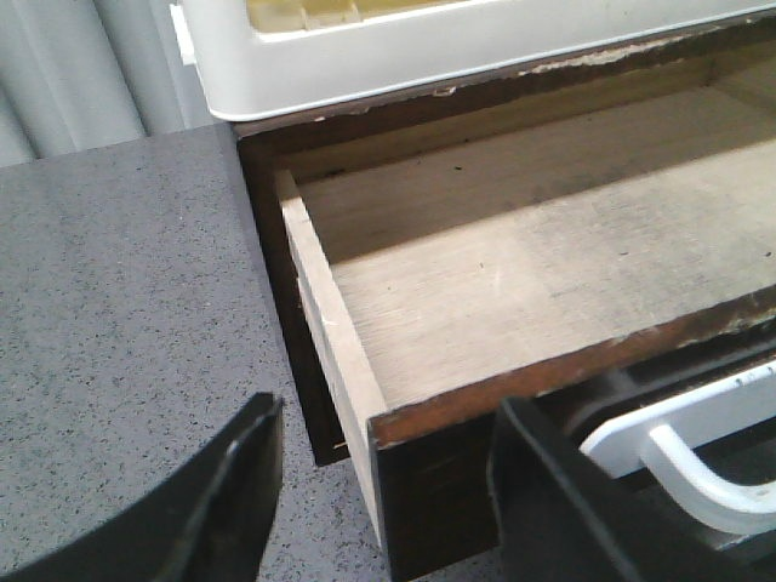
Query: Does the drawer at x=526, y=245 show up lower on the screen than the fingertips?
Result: No.
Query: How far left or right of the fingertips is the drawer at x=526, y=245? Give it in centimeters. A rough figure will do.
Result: Right 7 cm.
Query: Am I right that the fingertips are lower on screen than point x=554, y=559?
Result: No.
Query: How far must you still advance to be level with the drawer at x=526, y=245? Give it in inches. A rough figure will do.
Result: 7 in.
